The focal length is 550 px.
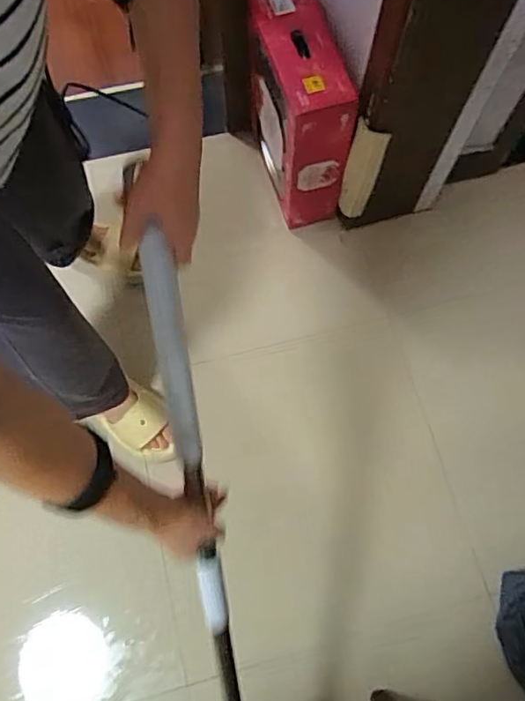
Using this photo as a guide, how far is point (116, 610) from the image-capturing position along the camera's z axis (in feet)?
3.853

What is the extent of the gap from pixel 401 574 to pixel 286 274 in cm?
72.2

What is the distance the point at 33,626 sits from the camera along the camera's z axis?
1.132 meters

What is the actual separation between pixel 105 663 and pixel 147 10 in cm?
117.0

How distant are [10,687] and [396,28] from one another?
135.9cm

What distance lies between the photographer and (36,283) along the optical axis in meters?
0.718

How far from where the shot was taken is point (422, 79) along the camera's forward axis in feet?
3.064

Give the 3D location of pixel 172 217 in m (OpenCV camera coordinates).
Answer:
(-0.078, -0.116, 0.473)

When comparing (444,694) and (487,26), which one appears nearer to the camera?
(487,26)

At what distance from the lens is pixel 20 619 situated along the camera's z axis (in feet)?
3.722

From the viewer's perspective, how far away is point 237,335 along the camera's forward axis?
134.2cm

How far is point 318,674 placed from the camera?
1066 mm

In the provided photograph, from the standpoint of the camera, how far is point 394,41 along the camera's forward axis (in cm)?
85.1

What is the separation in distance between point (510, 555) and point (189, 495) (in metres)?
0.852

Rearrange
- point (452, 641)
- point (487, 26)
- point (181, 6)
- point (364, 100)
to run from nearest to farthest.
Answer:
point (181, 6)
point (487, 26)
point (364, 100)
point (452, 641)

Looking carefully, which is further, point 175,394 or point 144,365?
point 144,365

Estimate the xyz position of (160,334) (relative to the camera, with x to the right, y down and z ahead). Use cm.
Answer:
(-9.6, -1.5, 51.8)

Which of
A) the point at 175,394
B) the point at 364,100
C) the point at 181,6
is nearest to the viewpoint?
the point at 181,6

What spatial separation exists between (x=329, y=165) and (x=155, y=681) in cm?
109.9

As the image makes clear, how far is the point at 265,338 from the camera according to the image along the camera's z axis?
52.88 inches

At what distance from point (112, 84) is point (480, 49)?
0.599 m

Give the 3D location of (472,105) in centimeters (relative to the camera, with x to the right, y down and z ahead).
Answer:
(39.8, -46.4, 102.8)

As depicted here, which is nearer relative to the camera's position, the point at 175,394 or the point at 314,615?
the point at 175,394
